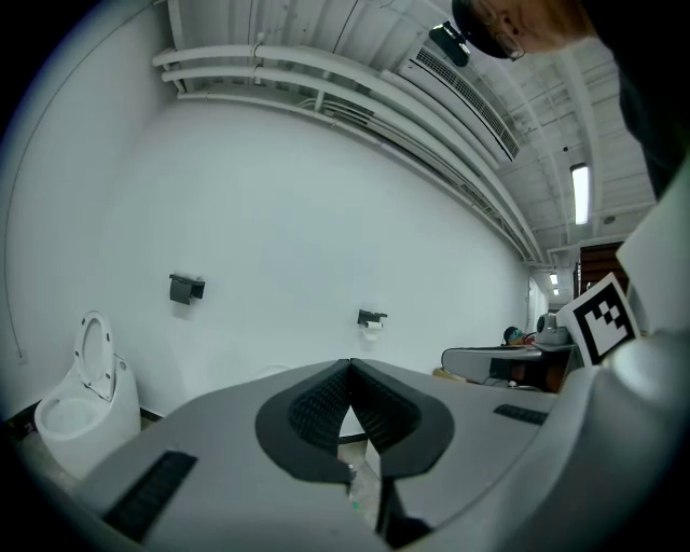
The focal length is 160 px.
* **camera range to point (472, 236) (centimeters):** 162.0
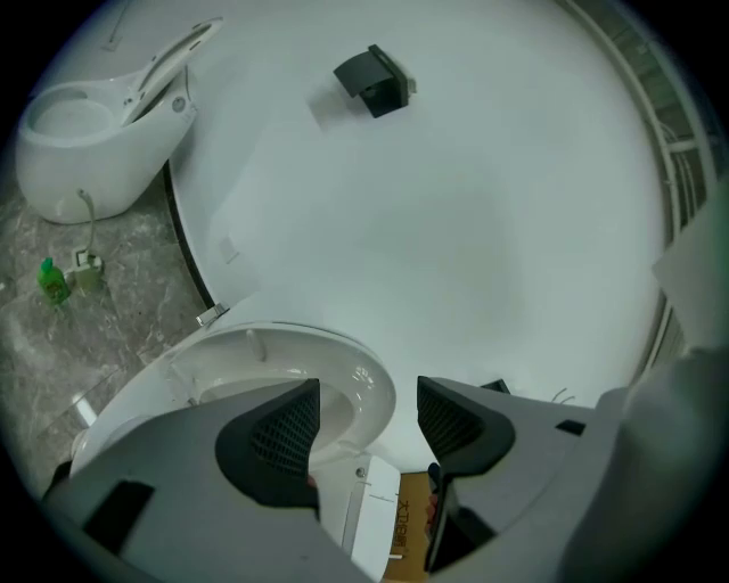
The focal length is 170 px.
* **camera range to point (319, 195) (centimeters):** 43.9
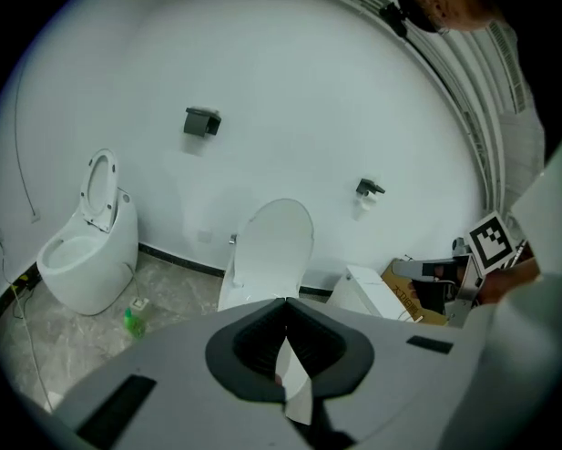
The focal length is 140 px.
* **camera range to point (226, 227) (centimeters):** 89.2
